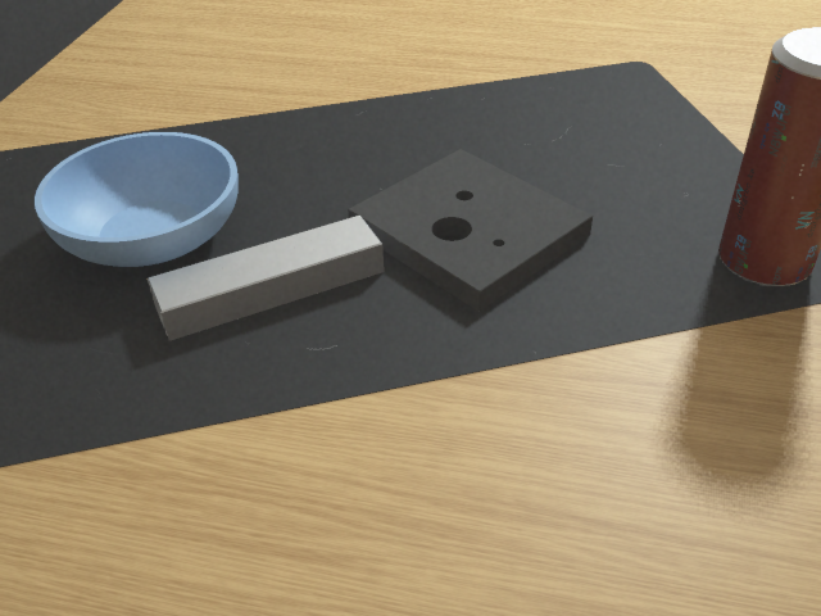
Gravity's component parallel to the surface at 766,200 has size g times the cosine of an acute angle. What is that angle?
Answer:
around 0 deg
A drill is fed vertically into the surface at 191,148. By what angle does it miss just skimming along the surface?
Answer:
around 7 deg
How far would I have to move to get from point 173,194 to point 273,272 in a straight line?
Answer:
around 0.13 metres
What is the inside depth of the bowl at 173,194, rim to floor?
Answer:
around 0.03 metres
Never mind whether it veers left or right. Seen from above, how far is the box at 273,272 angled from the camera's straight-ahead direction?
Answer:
around 65 deg
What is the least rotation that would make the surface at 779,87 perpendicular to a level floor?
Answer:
around 0 deg
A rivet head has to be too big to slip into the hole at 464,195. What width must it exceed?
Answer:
around 0.01 metres
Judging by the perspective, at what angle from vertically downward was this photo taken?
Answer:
around 49 deg
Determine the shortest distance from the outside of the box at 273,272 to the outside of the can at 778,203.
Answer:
around 0.20 metres
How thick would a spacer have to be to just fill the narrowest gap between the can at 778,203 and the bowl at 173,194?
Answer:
around 0.29 metres
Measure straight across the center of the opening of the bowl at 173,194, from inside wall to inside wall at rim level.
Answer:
around 0.11 metres
